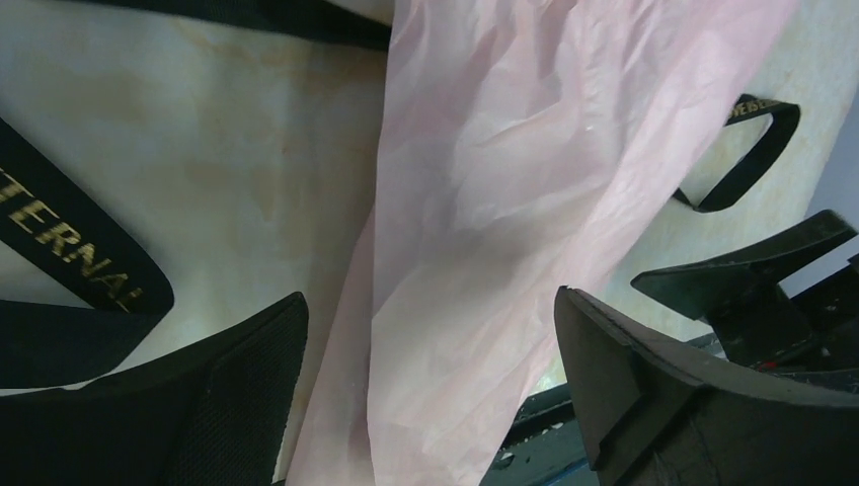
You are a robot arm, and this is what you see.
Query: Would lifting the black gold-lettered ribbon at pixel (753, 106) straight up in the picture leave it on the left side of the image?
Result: no
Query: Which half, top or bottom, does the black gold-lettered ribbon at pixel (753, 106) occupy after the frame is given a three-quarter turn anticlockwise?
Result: bottom
